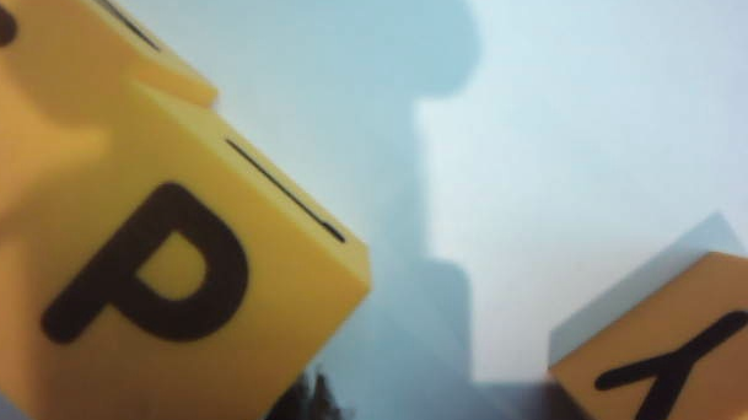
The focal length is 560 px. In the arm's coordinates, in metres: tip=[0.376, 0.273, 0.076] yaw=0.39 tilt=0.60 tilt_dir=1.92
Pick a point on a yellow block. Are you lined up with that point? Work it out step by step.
Yellow block: pixel (658, 382)
Going straight down, the gripper lands at: (323, 333)
Error right in the image ≈ 0.065 m
Error up in the image ≈ -0.002 m
Image right, in the arm's axes = (cos(yaw), sin(yaw)) = (cos(0.39), sin(0.39)) = (0.925, 0.380)
Image up, in the arm's axes = (-sin(yaw), cos(yaw)) = (-0.380, 0.925)
Move = error right × image right + error up × image up = 0.065 × (0.925, 0.380) + (-0.002) × (-0.380, 0.925) = (0.061, 0.023) m
New position = tip + move = (0.376, 0.273) + (0.061, 0.023) = (0.437, 0.296) m
Length of the move = √(0.061² + 0.023²) = 0.065 m
Lined up (within 0.02 m)? 0.065 ≥ 0.02, so no
